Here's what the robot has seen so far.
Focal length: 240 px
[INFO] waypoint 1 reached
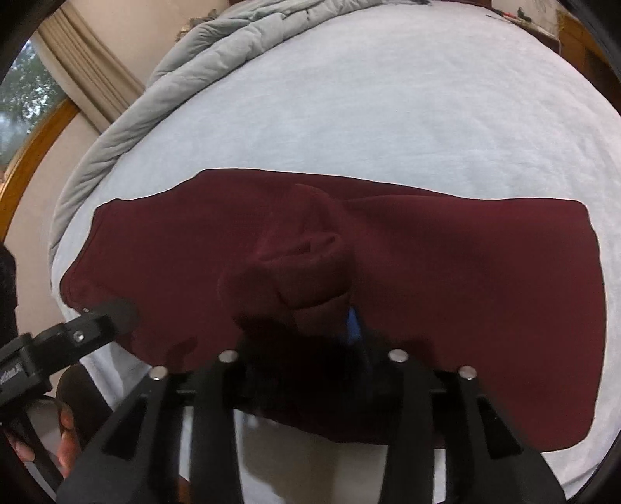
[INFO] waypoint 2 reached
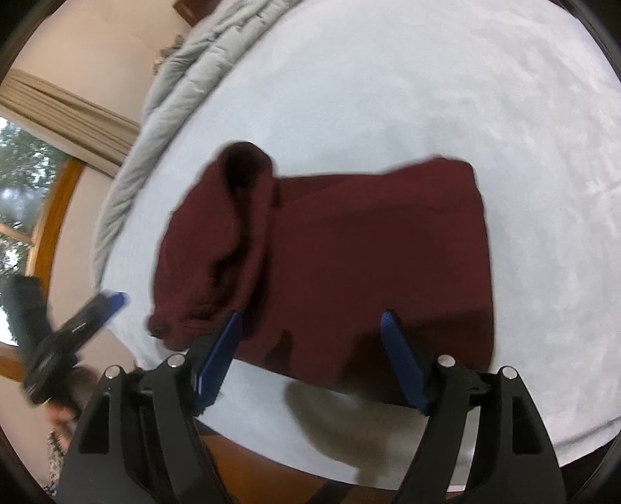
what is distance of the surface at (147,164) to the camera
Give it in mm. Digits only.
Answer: 639
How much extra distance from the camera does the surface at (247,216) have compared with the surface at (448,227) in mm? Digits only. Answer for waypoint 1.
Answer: 66
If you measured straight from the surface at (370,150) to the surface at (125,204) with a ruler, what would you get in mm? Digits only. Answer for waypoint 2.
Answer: 841
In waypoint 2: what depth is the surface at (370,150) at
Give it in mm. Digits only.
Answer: 206
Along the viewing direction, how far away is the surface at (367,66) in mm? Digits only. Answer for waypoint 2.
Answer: 246
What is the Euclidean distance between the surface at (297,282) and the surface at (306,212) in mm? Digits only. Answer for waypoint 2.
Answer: 57
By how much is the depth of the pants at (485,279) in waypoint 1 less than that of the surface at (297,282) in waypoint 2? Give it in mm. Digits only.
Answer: 56
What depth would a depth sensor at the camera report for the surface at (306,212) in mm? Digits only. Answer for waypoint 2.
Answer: 187
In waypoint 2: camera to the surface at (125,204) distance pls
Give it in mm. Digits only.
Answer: 640
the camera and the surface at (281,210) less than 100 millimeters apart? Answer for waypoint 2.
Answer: no
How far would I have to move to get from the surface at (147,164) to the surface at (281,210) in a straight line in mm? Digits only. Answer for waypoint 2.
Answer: 755
